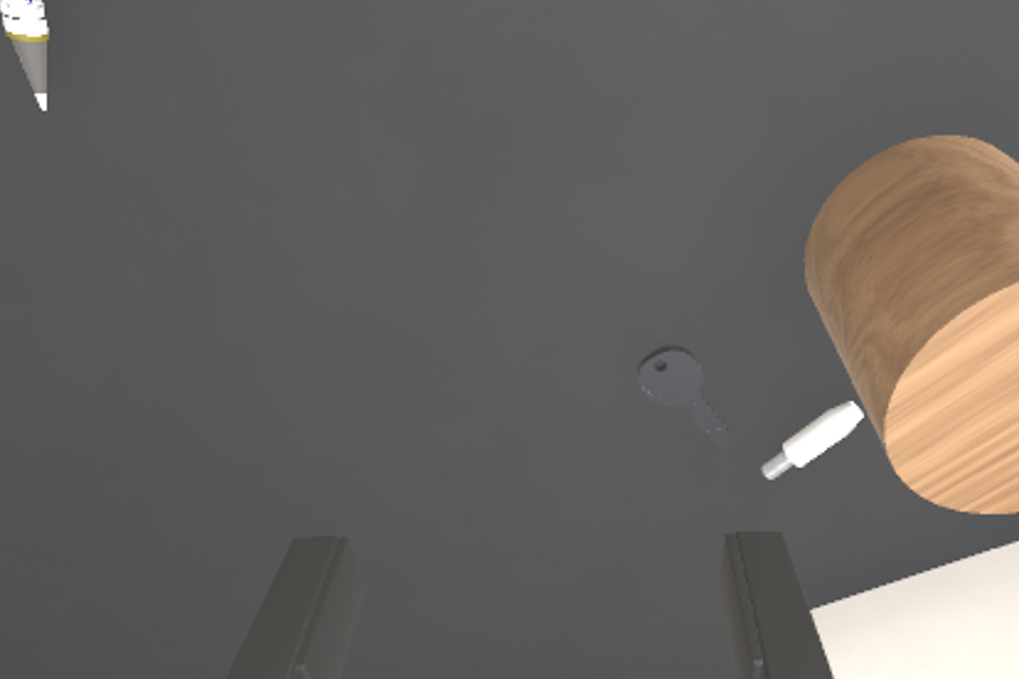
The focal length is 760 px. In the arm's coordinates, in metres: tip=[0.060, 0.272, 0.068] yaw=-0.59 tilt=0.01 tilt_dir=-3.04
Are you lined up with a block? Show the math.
Block: at (995, 675)
Going straight down, the gripper lands at: (559, 285)
Gap right in the picture ≈ 0.138 m
Gap up in the picture ≈ -0.117 m
Picture right, in the arm's axes = (cos(yaw), sin(yaw)) = (cos(-0.59), sin(-0.59)) = (0.831, -0.556)
Picture up, in the arm's axes = (-sin(yaw), cos(yaw)) = (0.556, 0.831)
Move = gap right * picture right + gap up * picture up = 0.138 * (0.831, -0.556) + (-0.117) * (0.556, 0.831) = (0.050, -0.174) m
New position = tip + move = (0.060, 0.272) + (0.050, -0.174) = (0.110, 0.098) m
Distance to move = sqrt(0.050^2 + (-0.174)^2) = 0.181 m
Lined up (within 0.02 m)? 0.181 >= 0.02, so no
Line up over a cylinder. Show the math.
Cylinder: at (998, 328)
Going straight down, the gripper lands at: (559, 285)
Gap right in the picture ≈ 0.083 m
Gap up in the picture ≈ 0.028 m, ignoring height (the point only appears below the landing spot because of the viewpoint)
Picture right, in the arm's axes = (cos(yaw), sin(yaw)) = (cos(-0.59), sin(-0.59)) = (0.831, -0.556)
Picture up, in the arm's axes = (-sin(yaw), cos(yaw)) = (0.556, 0.831)
Move = gap right * picture right + gap up * picture up = 0.083 * (0.831, -0.556) + 0.028 * (0.556, 0.831) = (0.085, -0.023) m
New position = tip + move = (0.060, 0.272) + (0.085, -0.023) = (0.145, 0.249) m
Distance to move = sqrt(0.085^2 + (-0.023)^2) = 0.088 m
Lined up before moving (within 0.02 m)? 0.088 >= 0.02, so no
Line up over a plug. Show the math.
Plug: at (813, 439)
Going straight down, the gripper lands at: (559, 285)
Gap right in the picture ≈ 0.077 m
Gap up in the picture ≈ -0.050 m
Picture right, in the arm's axes = (cos(yaw), sin(yaw)) = (cos(-0.59), sin(-0.59)) = (0.831, -0.556)
Picture up, in the arm's axes = (-sin(yaw), cos(yaw)) = (0.556, 0.831)
Move = gap right * picture right + gap up * picture up = 0.077 * (0.831, -0.556) + (-0.050) * (0.556, 0.831) = (0.036, -0.084) m
New position = tip + move = (0.060, 0.272) + (0.036, -0.084) = (0.096, 0.188) m
Distance to move = sqrt(0.036^2 + (-0.084)^2) = 0.091 m
Lined up before moving (within 0.02 m)? 0.091 >= 0.02, so no
